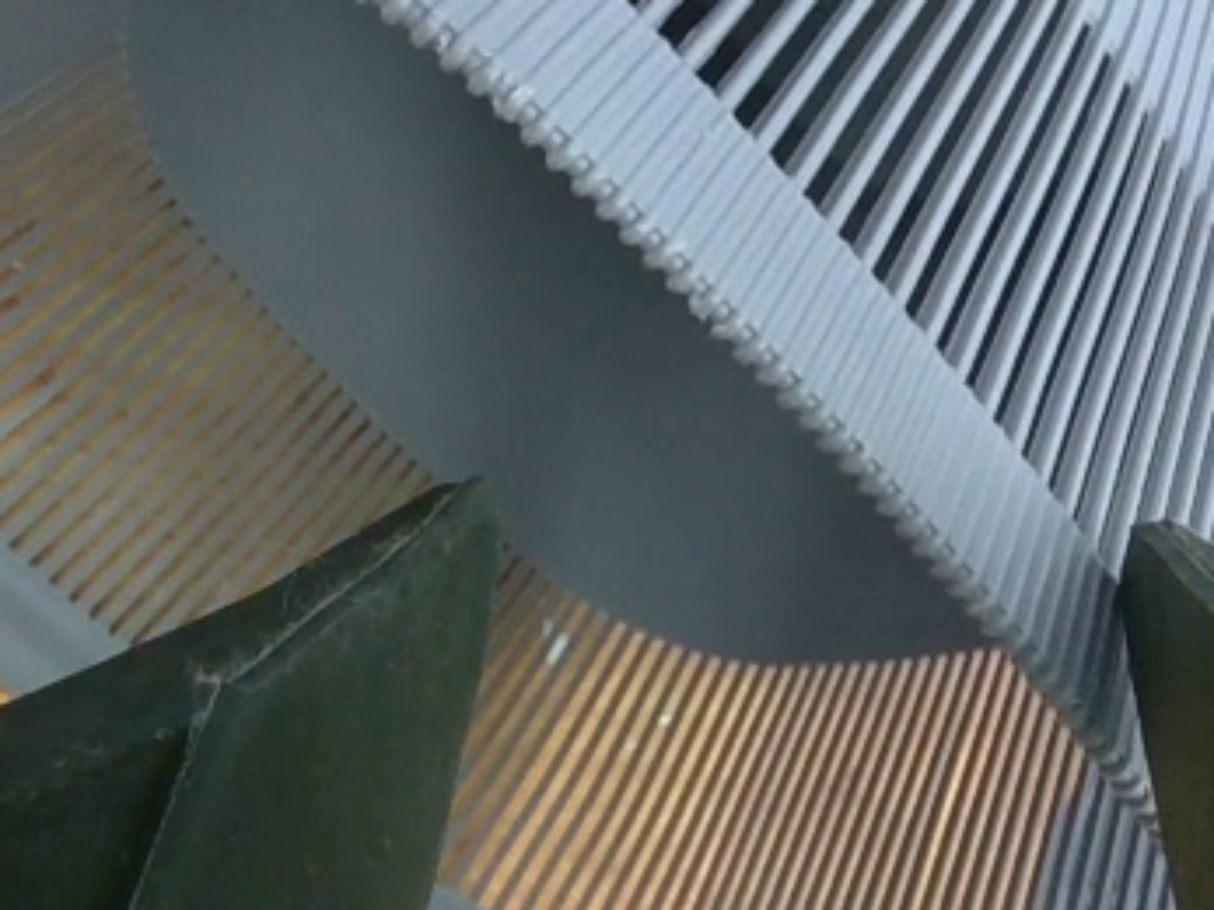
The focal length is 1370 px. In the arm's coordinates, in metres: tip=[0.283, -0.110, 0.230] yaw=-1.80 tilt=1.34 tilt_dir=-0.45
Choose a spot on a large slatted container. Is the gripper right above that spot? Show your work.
Large slatted container: pixel (676, 40)
Going straight down, the gripper lands at: (805, 539)
Gap right in the picture ≈ -0.034 m
Gap up in the picture ≈ 0.040 m
Picture right, in the arm's axes = (cos(yaw), sin(yaw)) = (cos(-1.80), sin(-1.80)) = (-0.227, -0.974)
Picture up, in the arm's axes = (-sin(yaw), cos(yaw)) = (0.974, -0.227)
Move = gap right × picture right + gap up × picture up = -0.034 × (-0.227, -0.974) + 0.040 × (0.974, -0.227) = (0.047, 0.024) m
Goal = tip + move = (0.283, -0.110) + (0.047, 0.024) = (0.330, -0.086) m
Length of the move = √(0.047² + 0.024²) = 0.053 m
Lined up (within 0.02 m)? 0.053 ≥ 0.02, so no
